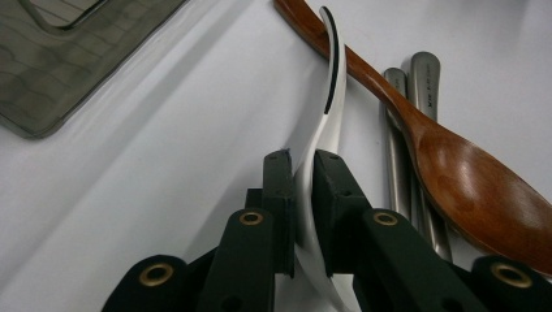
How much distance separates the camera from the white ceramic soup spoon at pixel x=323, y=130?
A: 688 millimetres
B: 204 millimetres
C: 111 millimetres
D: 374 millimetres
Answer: C
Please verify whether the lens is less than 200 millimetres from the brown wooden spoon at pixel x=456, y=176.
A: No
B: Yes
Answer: B
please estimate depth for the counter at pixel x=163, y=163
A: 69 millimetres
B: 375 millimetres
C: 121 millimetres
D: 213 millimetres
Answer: C
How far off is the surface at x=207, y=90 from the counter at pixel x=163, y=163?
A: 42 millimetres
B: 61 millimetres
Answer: A
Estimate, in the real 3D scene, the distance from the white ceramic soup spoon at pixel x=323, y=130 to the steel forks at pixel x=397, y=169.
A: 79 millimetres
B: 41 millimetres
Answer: B
